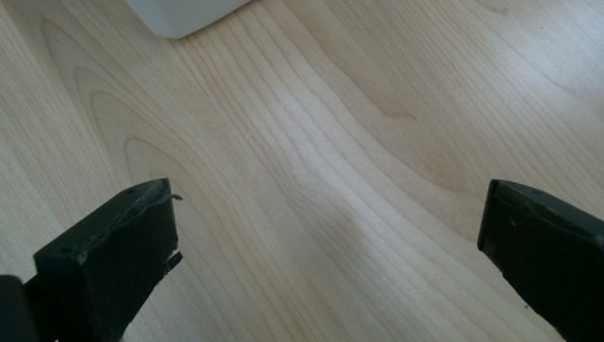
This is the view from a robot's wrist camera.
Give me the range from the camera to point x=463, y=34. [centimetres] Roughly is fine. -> around 18 cm
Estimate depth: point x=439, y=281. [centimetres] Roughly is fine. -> around 16 cm
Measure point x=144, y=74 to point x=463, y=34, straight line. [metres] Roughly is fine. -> around 0.18 m
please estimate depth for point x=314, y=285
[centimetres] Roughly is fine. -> around 15 cm
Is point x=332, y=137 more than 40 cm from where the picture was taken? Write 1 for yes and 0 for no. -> 0
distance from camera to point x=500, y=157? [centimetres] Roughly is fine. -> around 17 cm
